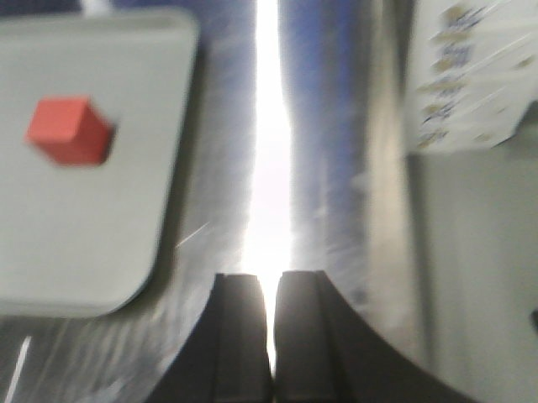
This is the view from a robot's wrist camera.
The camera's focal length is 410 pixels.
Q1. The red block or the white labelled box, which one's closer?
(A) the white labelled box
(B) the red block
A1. (B) the red block

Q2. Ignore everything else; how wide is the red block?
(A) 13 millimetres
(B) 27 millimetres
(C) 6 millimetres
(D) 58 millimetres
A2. (D) 58 millimetres

